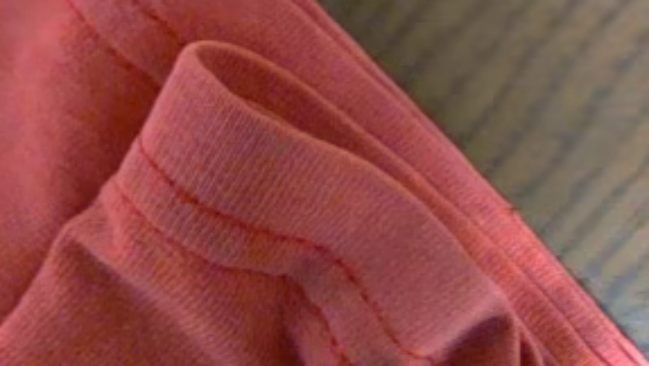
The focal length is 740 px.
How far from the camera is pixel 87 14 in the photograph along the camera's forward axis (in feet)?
0.325

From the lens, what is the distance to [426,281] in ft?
0.319

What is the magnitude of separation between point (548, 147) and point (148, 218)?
5.4 cm

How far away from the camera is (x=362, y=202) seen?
0.318 feet

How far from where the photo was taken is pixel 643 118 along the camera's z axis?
9.8cm

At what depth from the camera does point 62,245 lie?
10.0cm

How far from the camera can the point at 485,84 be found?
9.8cm

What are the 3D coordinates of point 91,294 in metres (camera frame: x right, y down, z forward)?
(-0.031, 0.015, 0.100)

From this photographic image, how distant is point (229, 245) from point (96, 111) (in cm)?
2.6

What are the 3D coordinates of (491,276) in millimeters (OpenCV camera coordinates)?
(23, 13, 99)

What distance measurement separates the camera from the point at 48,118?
0.100 metres

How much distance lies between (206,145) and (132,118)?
0.012 metres

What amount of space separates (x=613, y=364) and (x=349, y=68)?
0.176 feet

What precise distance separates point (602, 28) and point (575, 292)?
3.6 cm

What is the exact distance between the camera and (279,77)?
0.320ft

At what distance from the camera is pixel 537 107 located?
9.8 centimetres

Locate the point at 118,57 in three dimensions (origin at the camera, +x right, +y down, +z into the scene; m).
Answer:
(-0.028, -0.017, 0.099)
